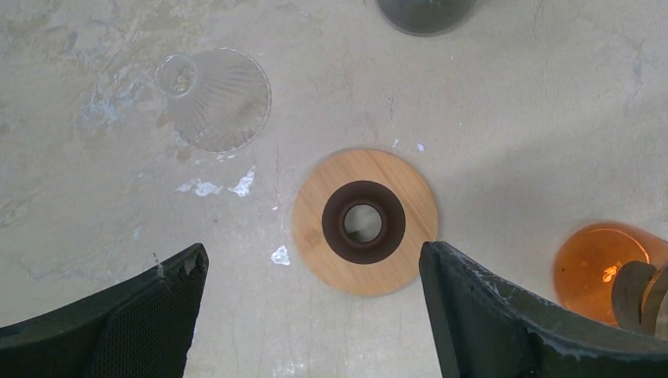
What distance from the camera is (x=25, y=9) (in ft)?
1.314

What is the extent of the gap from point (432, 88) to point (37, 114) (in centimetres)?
36.4

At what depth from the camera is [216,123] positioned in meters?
0.376

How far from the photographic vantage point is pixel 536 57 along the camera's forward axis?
34.6 cm

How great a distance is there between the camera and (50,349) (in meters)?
0.070

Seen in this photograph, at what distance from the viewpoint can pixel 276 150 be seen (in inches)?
14.56

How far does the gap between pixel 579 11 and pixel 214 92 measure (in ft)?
1.052

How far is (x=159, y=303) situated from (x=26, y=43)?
414mm

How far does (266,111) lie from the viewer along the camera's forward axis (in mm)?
371

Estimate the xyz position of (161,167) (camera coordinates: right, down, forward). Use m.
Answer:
(-0.155, -0.019, 0.382)

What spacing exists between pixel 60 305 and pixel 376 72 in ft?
1.167

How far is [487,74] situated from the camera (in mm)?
350

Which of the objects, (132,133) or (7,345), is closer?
(7,345)

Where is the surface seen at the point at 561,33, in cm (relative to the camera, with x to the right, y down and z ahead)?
(19.1, -13.0, 34.4)

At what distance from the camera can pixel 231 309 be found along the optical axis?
372 millimetres

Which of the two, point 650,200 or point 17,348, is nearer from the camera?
point 17,348

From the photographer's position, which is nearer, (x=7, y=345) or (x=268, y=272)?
(x=7, y=345)
